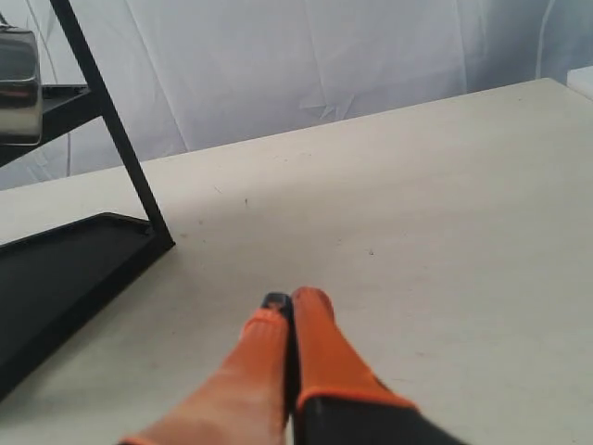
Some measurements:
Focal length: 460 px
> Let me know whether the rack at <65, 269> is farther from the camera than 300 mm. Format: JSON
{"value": true}
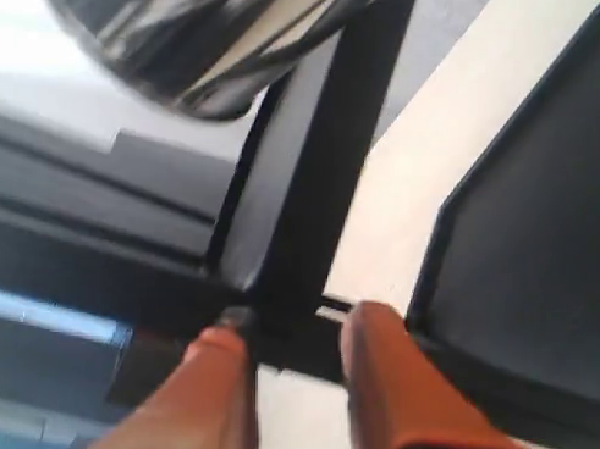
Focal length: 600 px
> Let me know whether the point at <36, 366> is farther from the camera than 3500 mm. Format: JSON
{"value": false}
